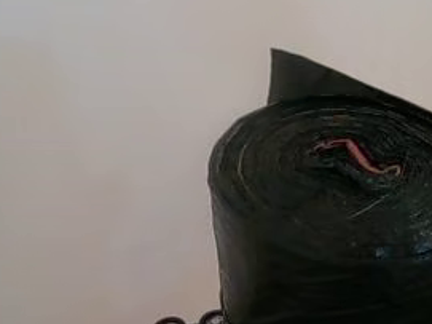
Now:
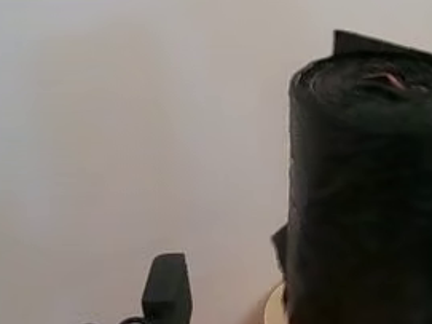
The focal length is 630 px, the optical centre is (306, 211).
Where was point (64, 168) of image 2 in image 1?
[61, 170]
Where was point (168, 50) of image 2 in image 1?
[166, 50]
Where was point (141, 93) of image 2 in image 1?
[139, 94]
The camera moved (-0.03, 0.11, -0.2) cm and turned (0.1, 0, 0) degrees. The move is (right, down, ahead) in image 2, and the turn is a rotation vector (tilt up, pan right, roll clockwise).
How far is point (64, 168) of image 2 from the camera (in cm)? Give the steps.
Same point in image 1: (61, 170)
Lens distortion: small
With the camera's turn undone = (61, 170) rotated by (-0.1, 0, 0) degrees = (61, 171)
Shift in x = 61 - 64 = -3 px, too small to triangulate
Depth ≈ 23.5 cm
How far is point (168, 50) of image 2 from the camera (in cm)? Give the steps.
Same point in image 1: (166, 50)
Lens distortion: small
With the camera's turn undone = (166, 50) rotated by (-0.1, 0, 0) degrees = (166, 51)
Shift in x = 166 - 168 = -2 px, too small to triangulate
Depth ≈ 25.8 cm
